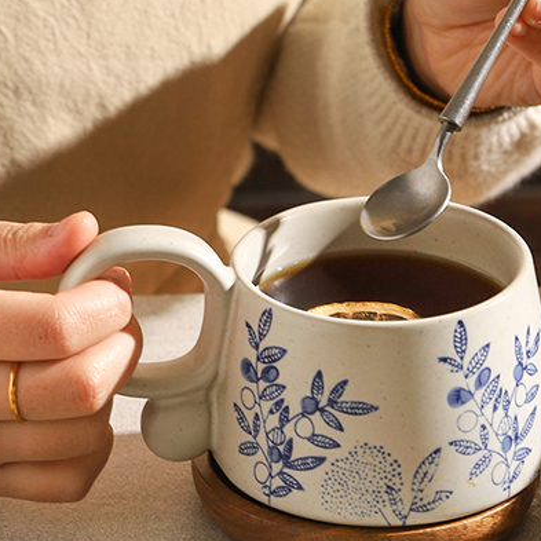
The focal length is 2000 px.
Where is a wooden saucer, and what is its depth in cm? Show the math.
Location: (351, 538)
Opposite edges: (208, 514), (503, 538)
Span in pixels = √((503 - 208)² + (538 - 514)²) = 296 px
Physical span ≈ 8.5 cm
Distance from the camera = focal length × physical span / span in pixels = 2000 × 8.5 / 296 = 57.4 cm
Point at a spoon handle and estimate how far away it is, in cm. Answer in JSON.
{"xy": [503, 29], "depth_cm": 65.4}
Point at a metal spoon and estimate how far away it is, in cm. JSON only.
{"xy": [431, 179], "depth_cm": 62.8}
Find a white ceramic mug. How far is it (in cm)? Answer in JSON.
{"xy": [351, 376], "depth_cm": 55.0}
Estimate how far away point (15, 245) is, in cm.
58.7
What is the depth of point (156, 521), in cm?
60.6
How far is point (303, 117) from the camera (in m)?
0.908
